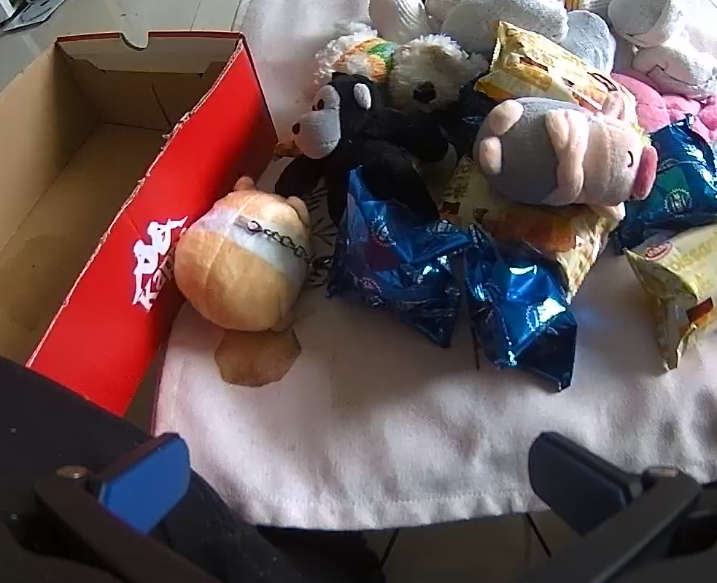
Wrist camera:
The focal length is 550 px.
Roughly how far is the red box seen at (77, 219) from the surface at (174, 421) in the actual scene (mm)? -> 228
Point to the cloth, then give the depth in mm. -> (389, 416), 318 mm
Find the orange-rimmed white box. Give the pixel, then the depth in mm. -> Orange-rimmed white box not found
